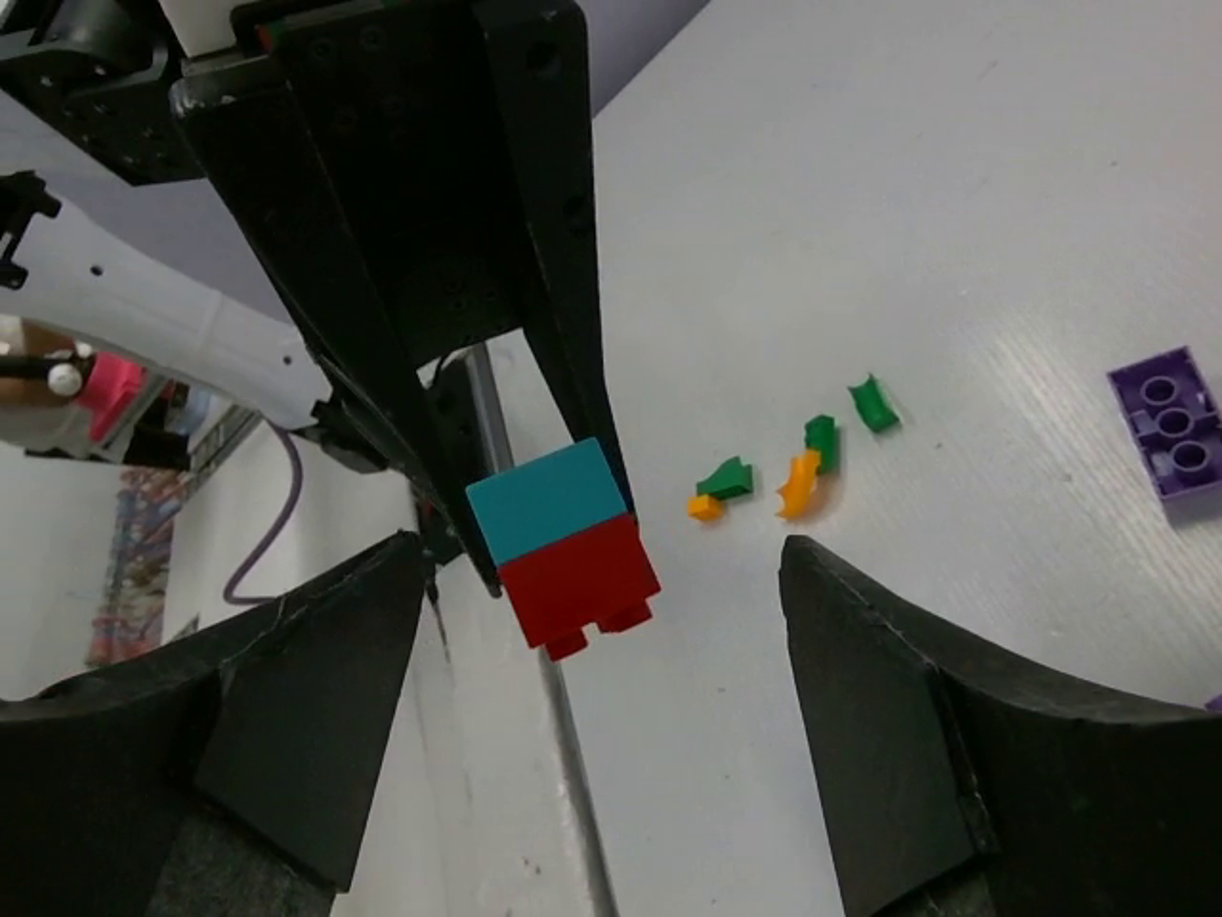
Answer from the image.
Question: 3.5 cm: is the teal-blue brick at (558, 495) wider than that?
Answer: No

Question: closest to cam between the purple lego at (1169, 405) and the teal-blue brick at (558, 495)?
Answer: teal-blue brick

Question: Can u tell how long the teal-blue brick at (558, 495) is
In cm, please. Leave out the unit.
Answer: 3.1

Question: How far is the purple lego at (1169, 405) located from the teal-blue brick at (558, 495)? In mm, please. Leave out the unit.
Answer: 289

